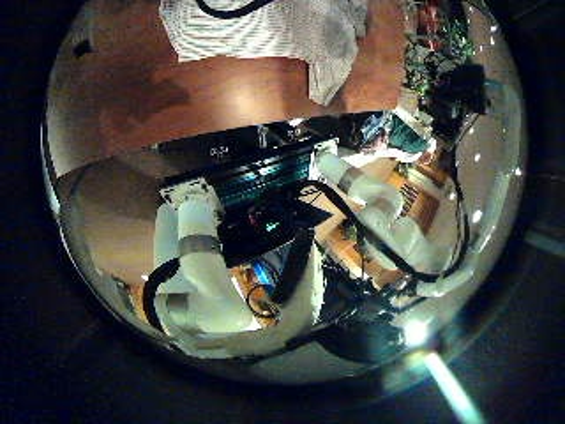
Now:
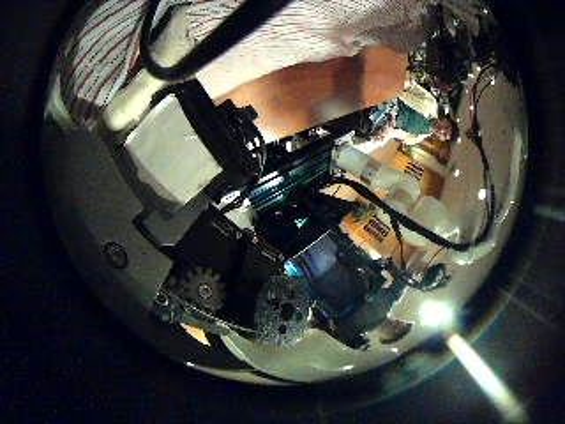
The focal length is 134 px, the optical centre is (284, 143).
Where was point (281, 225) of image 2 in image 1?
[249, 225]
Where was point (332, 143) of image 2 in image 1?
[312, 147]
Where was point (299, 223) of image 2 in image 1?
[269, 226]
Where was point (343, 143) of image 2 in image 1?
[324, 149]
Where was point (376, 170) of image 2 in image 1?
[354, 179]
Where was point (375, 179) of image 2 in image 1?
[351, 189]
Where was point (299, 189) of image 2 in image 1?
[271, 191]
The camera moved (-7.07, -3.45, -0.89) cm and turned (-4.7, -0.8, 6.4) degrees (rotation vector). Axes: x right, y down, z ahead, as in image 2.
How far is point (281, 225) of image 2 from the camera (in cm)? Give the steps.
In image 1: (249, 225)
Lens distortion: too large to triangulate
Depth ≈ 45.0 cm
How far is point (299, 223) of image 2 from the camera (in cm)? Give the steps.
In image 1: (269, 226)
Lens distortion: too large to triangulate
Depth ≈ 43.4 cm
